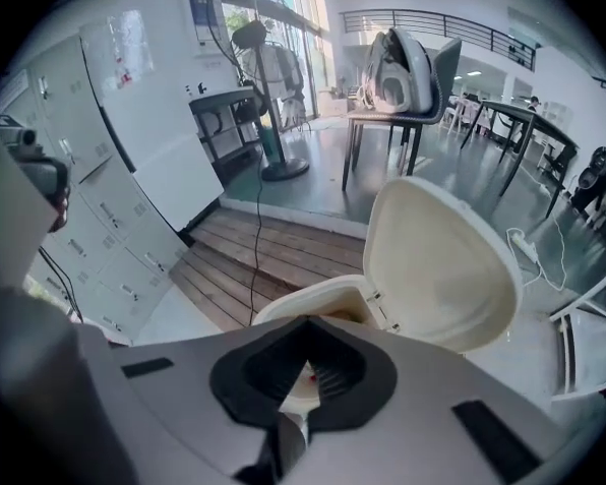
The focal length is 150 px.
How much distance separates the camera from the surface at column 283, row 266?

about 731 mm

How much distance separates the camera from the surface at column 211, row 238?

about 996 mm

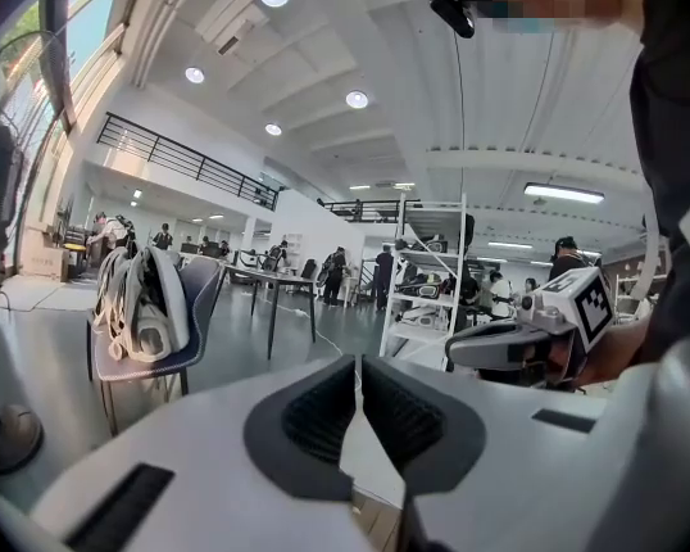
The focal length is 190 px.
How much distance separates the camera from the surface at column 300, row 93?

about 3619 mm

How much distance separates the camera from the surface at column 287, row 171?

about 6301 mm

